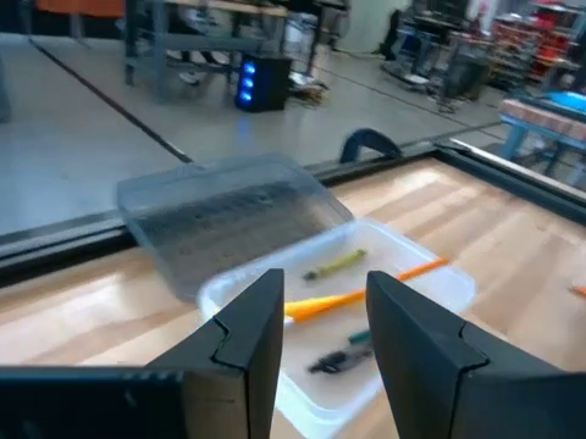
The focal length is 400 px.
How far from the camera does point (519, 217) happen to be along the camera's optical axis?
58.2 centimetres

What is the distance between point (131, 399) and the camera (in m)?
0.034

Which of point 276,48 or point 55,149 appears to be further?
point 276,48

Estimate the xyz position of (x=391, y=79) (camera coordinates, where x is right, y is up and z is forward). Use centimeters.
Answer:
(132.4, 188.3, 532.8)

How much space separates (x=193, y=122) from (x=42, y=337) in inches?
119.60

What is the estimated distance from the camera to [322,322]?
0.325 meters

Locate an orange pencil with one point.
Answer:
[360,293]

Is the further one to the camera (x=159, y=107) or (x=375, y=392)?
(x=159, y=107)

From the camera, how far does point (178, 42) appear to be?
10.621 ft

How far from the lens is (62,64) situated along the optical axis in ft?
12.791

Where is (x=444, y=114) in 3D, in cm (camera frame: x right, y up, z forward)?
(175.0, 121.5, 454.2)

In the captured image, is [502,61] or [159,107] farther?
[502,61]

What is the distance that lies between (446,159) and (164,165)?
200.8 cm

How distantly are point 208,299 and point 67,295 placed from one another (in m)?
0.114

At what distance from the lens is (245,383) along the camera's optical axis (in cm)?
6.3

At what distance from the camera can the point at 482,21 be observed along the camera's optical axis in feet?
15.487

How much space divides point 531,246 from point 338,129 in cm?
310.3

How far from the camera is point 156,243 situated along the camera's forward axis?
34.6cm
